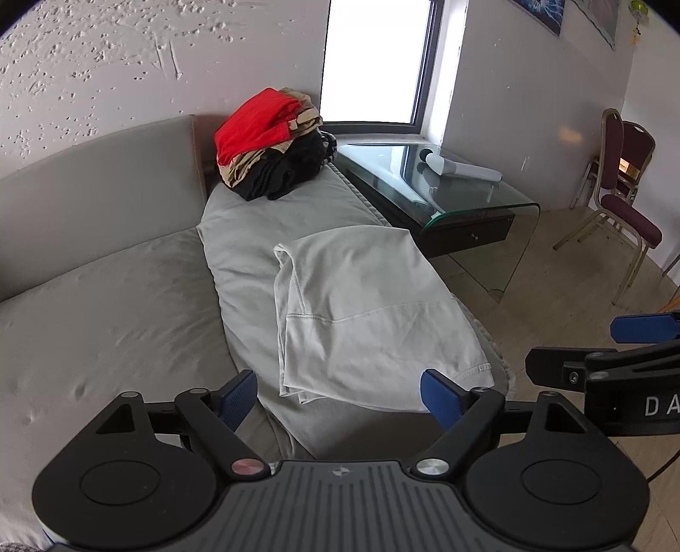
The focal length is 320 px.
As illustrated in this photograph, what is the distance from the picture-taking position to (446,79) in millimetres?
901

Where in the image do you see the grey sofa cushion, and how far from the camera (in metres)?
[247, 238], 0.521 metres

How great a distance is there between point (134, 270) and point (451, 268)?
1.135 metres

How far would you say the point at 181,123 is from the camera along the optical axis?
1.859ft

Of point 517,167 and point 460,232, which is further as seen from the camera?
point 517,167

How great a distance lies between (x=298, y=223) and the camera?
1.705ft

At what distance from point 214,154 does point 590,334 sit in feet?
5.124

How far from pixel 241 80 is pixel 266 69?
73mm

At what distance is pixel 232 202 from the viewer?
60.0cm

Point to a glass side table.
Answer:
(463, 191)

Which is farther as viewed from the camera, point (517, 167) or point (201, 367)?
point (517, 167)

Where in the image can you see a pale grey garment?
[366, 310]

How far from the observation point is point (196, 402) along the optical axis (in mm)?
86

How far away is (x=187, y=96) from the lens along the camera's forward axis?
0.596m

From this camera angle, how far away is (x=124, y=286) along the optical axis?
48.2 centimetres

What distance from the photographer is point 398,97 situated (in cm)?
97.5

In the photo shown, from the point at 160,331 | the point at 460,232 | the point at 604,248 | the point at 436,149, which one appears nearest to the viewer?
the point at 160,331

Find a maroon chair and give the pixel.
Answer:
(621, 200)

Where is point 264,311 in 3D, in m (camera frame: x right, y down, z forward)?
(-0.108, 0.015, 0.427)

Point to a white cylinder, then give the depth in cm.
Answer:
[463, 168], 78.8 cm

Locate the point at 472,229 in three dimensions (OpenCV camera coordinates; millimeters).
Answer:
(334, -184, 757)

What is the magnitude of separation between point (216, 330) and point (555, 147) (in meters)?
1.927
